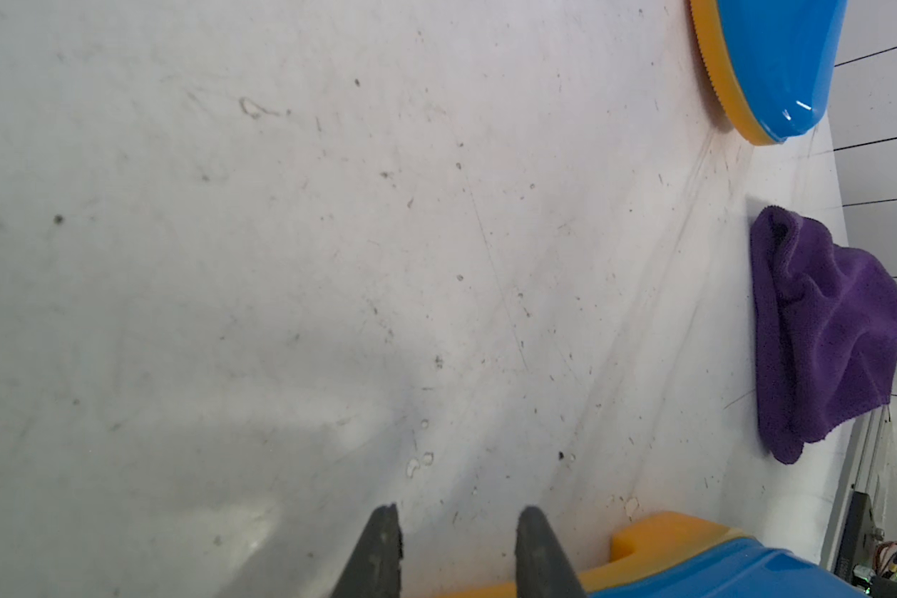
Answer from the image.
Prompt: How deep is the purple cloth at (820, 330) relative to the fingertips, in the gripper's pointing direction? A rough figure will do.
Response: 15 centimeters

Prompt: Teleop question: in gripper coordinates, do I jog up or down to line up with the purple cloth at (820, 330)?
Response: down

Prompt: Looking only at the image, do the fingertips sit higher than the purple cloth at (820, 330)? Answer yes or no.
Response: no

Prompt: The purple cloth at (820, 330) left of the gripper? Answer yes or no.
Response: no

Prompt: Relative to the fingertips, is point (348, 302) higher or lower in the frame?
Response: higher

